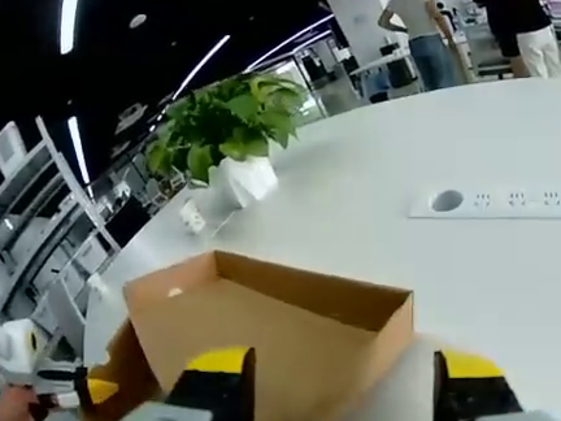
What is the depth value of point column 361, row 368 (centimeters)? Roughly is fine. It's about 14 cm away.
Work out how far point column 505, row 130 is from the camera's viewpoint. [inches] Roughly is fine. Depth: 13 in.
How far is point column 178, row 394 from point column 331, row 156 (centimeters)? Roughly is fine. Straight line: 62 cm.
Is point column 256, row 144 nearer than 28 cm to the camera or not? no
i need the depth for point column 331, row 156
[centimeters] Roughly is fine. It's 64 cm away.
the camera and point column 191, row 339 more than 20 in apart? no
